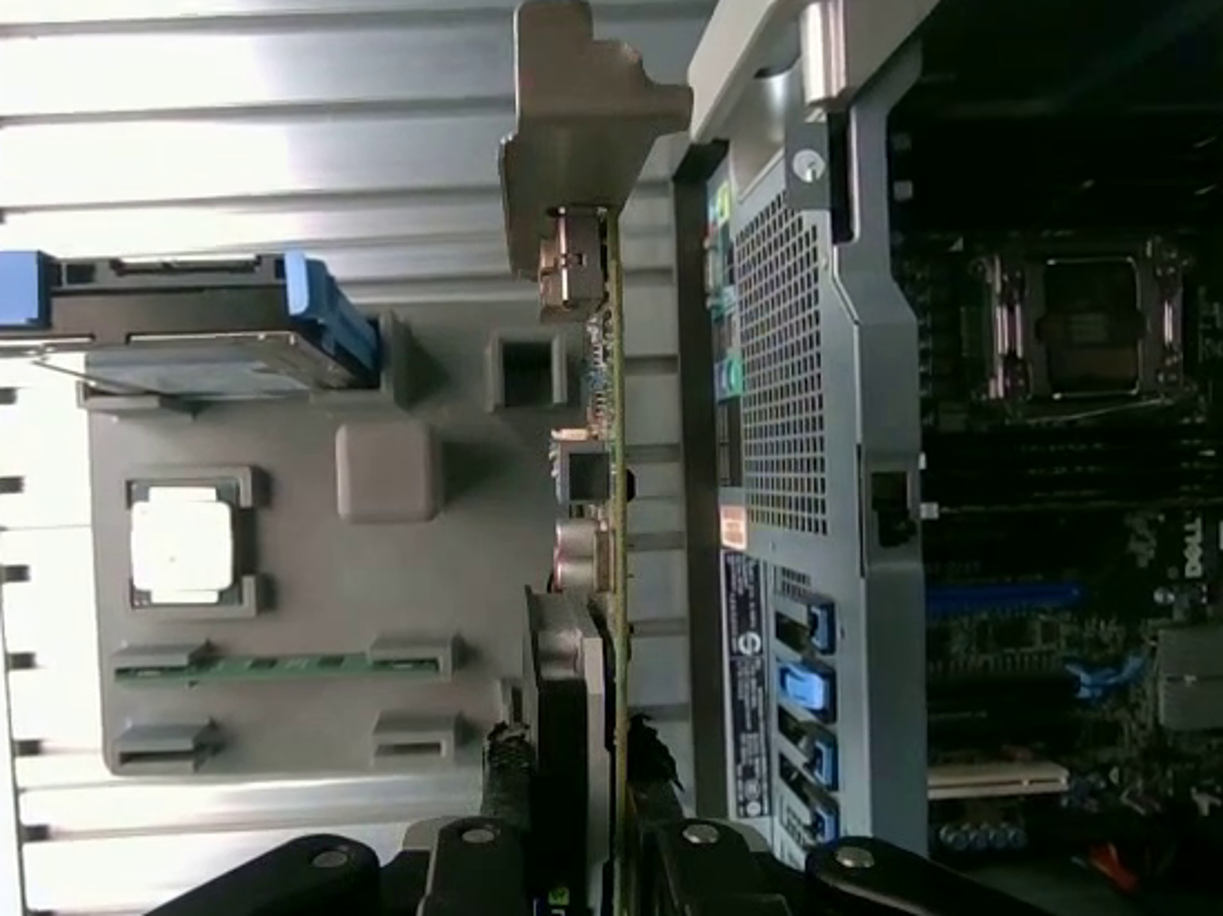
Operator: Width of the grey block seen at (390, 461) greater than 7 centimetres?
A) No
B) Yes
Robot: A
